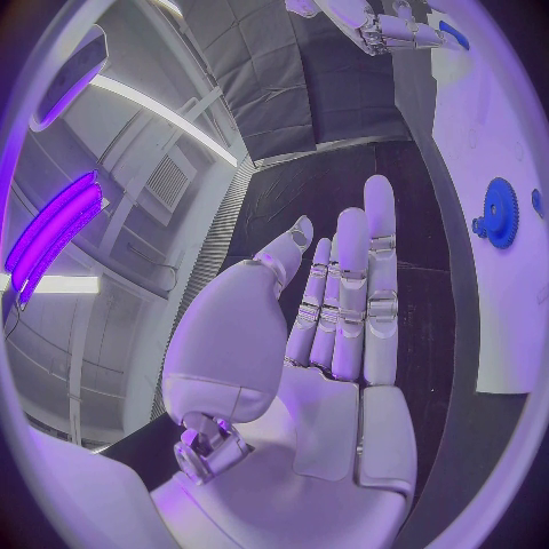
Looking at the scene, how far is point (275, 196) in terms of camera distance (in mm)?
1134

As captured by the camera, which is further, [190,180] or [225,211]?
[190,180]

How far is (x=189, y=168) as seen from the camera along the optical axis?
1763 mm

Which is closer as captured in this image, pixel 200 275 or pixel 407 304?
pixel 407 304

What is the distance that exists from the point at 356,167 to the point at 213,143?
1.470 m

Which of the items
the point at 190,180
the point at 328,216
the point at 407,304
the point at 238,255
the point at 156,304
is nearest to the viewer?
the point at 407,304

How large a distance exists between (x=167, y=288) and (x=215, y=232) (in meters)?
0.746

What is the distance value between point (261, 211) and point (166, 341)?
122.6 cm

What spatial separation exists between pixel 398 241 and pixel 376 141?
0.725 m

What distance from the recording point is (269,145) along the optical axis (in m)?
1.208

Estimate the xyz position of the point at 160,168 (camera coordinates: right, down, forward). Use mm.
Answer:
(-1416, -1045, 1417)

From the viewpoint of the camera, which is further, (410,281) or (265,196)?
(265,196)

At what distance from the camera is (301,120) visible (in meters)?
0.949

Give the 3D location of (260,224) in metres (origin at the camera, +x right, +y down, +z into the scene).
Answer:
(-0.121, -0.293, 1.091)

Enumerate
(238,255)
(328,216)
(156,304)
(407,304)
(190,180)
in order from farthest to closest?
(190,180) → (156,304) → (238,255) → (328,216) → (407,304)

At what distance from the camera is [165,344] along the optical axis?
113.2cm

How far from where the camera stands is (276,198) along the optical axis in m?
1.113

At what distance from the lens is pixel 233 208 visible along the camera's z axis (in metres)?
1.375

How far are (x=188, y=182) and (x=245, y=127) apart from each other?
3.848 feet

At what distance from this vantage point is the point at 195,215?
1775 millimetres

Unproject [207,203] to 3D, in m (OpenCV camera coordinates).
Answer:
(-0.868, -0.729, 1.759)

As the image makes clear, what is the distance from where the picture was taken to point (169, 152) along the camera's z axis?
1460 mm

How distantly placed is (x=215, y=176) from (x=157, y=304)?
154.9cm
